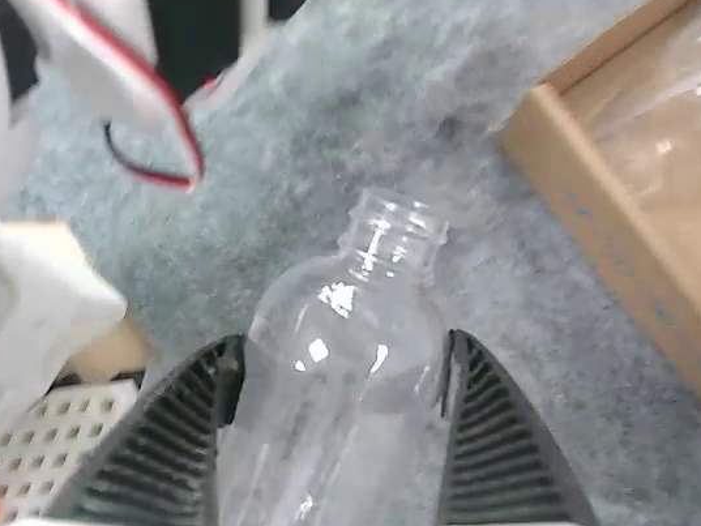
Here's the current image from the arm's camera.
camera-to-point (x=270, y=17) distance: 14 cm
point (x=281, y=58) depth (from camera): 28 cm
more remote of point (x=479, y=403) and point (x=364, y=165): Point (x=364, y=165)
